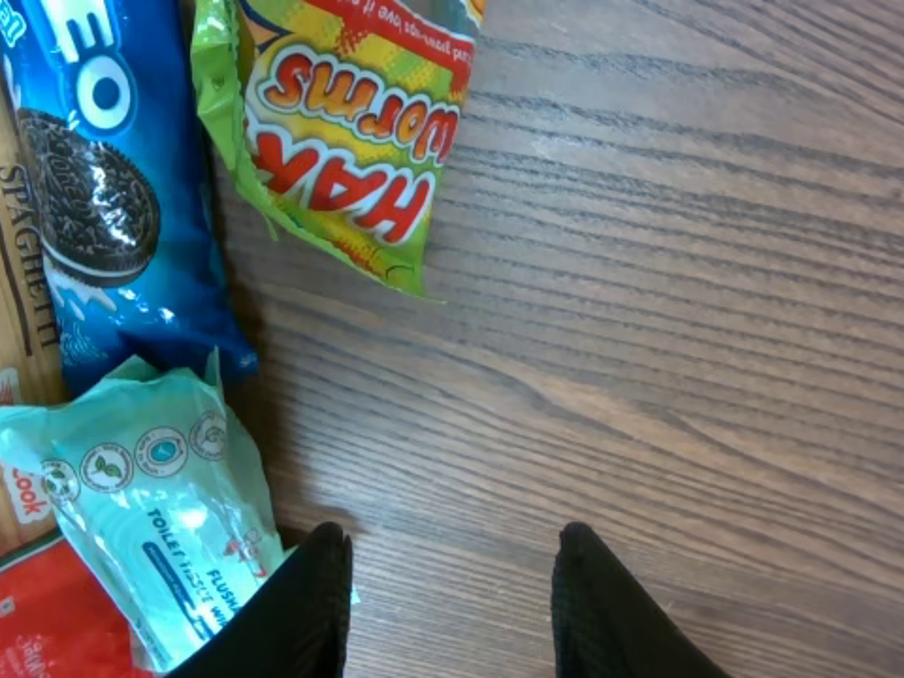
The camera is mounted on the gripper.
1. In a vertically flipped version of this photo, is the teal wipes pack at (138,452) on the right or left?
left
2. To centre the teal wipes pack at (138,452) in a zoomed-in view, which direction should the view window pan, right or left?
left
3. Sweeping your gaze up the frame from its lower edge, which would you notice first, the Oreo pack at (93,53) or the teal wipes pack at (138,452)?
the teal wipes pack
